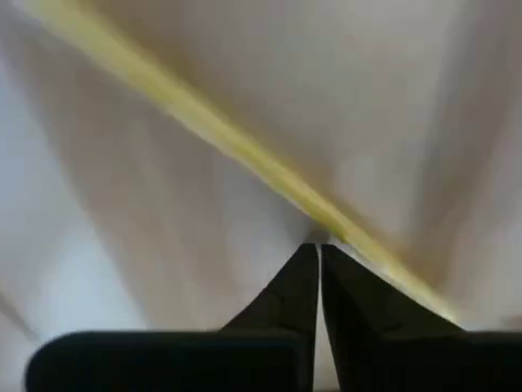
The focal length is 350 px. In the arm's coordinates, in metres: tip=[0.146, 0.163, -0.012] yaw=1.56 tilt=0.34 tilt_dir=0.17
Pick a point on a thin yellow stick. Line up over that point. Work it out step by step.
Thin yellow stick: pixel (232, 143)
Spot straight below the gripper: (319, 258)
Gap right in the image ≈ -0.023 m
Gap up in the image ≈ 0.040 m
Image right, in the arm's axes = (cos(yaw), sin(yaw)) = (cos(1.56), sin(1.56)) = (0.011, 1.000)
Image up, in the arm's axes = (-sin(yaw), cos(yaw)) = (-1.000, 0.011)
Move = gap right × image right + gap up × image up = -0.023 × (0.011, 1.000) + 0.040 × (-1.000, 0.011) = (-0.040, -0.023) m
Target = tip + move = (0.146, 0.163) + (-0.040, -0.023) = (0.106, 0.140) m
Length of the move = √((-0.040)² + (-0.023)²) = 0.046 m
Lined up before moving (within 0.02 m)? 0.046 ≥ 0.02, so no
